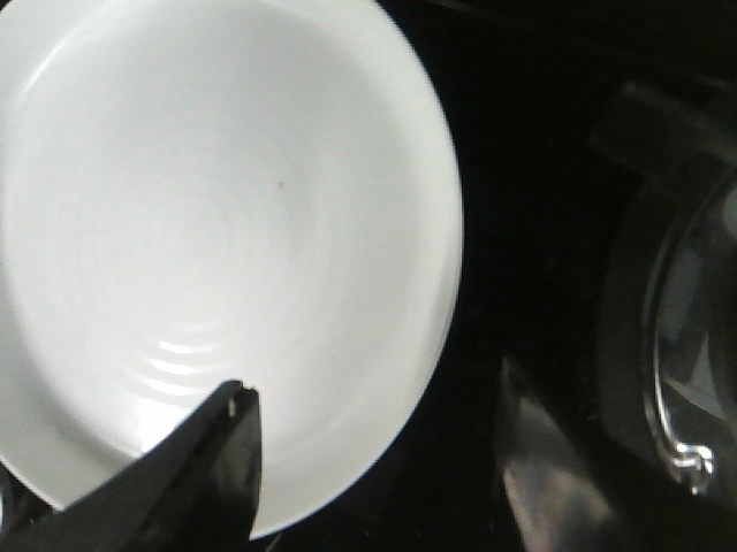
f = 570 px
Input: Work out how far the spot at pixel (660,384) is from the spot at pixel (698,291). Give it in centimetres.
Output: 2.7 cm.
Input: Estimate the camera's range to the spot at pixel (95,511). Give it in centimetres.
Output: 6.8 cm.
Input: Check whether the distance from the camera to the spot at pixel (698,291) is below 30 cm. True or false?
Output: True.
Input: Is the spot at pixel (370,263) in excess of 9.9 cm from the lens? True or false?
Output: True.
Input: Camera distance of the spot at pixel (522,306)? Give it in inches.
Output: 6.8 in.
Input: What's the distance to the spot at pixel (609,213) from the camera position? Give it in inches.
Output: 6.6 in.
